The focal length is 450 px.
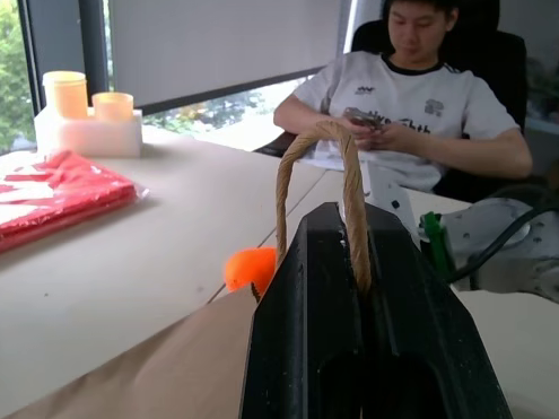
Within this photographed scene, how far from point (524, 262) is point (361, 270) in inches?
10.50

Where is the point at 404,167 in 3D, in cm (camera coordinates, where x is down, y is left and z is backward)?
(-10.1, -30.0, -105.9)

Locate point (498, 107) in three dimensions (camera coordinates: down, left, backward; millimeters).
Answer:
(-244, -525, -1037)

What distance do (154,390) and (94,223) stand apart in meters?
0.272

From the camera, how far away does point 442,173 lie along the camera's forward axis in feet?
3.497

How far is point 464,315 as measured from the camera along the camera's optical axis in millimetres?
64

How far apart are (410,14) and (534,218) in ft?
2.744

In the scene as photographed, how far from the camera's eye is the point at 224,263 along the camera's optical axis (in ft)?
1.598

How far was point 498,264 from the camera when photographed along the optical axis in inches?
11.63

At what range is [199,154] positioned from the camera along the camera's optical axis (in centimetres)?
76.2

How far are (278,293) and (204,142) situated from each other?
0.761m

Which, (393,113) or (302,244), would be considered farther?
(393,113)

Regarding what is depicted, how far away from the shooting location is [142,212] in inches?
22.36

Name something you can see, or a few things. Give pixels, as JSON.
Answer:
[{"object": "twisted cord handle", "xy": [354, 200]}]

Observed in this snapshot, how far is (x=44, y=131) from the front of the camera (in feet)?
2.185

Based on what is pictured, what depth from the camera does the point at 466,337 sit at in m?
0.062

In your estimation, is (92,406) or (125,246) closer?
(92,406)

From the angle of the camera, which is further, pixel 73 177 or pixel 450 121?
pixel 450 121
